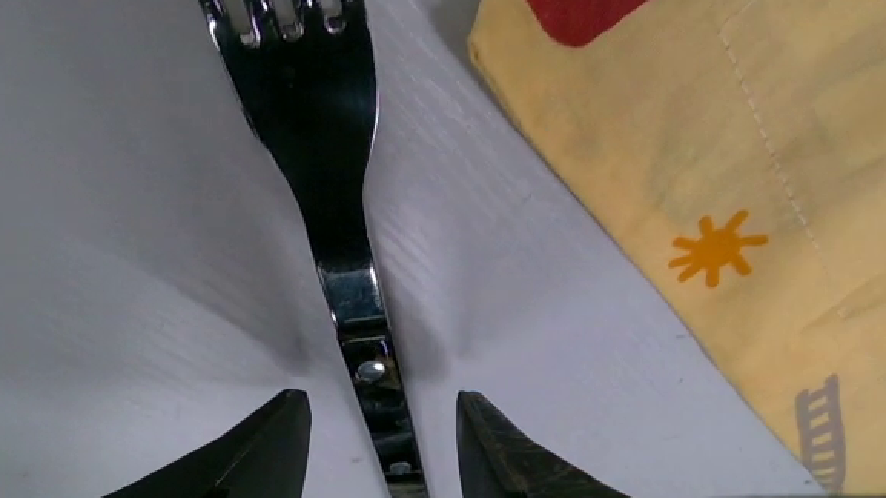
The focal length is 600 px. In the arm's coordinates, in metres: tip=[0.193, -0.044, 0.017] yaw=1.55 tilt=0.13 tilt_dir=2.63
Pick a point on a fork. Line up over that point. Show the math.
Fork: at (303, 77)
Spot straight below the gripper: (378, 401)
Offset right in the image: about -0.010 m
Offset up in the image: about 0.079 m
Image right, in the arm's axes = (cos(yaw), sin(yaw)) = (cos(1.55), sin(1.55)) = (0.021, 1.000)
Image up, in the arm's axes = (-sin(yaw), cos(yaw)) = (-1.000, 0.021)
Move = offset right * image right + offset up * image up = -0.010 * (0.021, 1.000) + 0.079 * (-1.000, 0.021) = (-0.079, -0.008) m
New position = tip + move = (0.193, -0.044) + (-0.079, -0.008) = (0.114, -0.052) m
Distance to move = sqrt((-0.079)^2 + (-0.008)^2) = 0.079 m
Already lined up (within 0.02 m)? 0.079 >= 0.02, so no
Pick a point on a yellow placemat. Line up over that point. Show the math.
Yellow placemat: at (702, 97)
Spot straight below the gripper: (378, 401)
Offset right in the image: about 0.058 m
Offset up in the image: about 0.073 m
Image right, in the arm's axes = (cos(yaw), sin(yaw)) = (cos(1.55), sin(1.55)) = (0.021, 1.000)
Image up, in the arm's axes = (-sin(yaw), cos(yaw)) = (-1.000, 0.021)
Move = offset right * image right + offset up * image up = 0.058 * (0.021, 1.000) + 0.073 * (-1.000, 0.021) = (-0.072, 0.060) m
New position = tip + move = (0.193, -0.044) + (-0.072, 0.060) = (0.121, 0.016) m
Distance to move = sqrt((-0.072)^2 + 0.060^2) = 0.094 m
Already lined up (within 0.02 m)? 0.094 >= 0.02, so no
